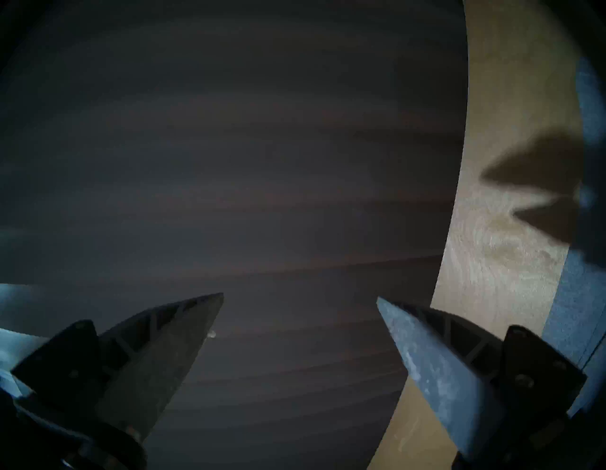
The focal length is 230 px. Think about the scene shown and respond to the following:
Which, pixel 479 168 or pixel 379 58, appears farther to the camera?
pixel 379 58

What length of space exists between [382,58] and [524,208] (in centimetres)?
22.3

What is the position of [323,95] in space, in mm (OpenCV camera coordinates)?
(26, -155, 247)

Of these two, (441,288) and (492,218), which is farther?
(441,288)

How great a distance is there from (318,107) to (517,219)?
0.22 meters

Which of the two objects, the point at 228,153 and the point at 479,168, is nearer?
the point at 479,168

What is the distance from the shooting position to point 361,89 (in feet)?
0.82

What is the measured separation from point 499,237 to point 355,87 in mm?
216

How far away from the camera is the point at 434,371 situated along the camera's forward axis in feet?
0.23

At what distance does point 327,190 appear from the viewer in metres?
0.27

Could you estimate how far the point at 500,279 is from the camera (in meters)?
0.18

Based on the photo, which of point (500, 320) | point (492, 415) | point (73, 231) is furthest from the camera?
point (73, 231)

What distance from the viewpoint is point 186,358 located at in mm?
77

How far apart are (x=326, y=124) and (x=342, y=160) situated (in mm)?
45

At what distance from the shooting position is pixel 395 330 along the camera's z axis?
0.10 meters

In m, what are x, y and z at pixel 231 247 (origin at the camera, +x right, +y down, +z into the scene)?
(-0.081, 0.016, 0.270)

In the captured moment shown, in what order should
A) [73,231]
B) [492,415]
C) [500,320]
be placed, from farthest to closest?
[73,231] > [500,320] > [492,415]

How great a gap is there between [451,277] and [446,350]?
0.21 metres

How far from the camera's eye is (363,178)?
277mm

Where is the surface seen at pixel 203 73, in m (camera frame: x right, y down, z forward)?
(-0.101, -0.168, 0.220)

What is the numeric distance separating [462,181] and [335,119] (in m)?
0.15

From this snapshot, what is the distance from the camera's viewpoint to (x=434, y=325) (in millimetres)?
82

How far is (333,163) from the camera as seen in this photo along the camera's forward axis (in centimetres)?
26.7
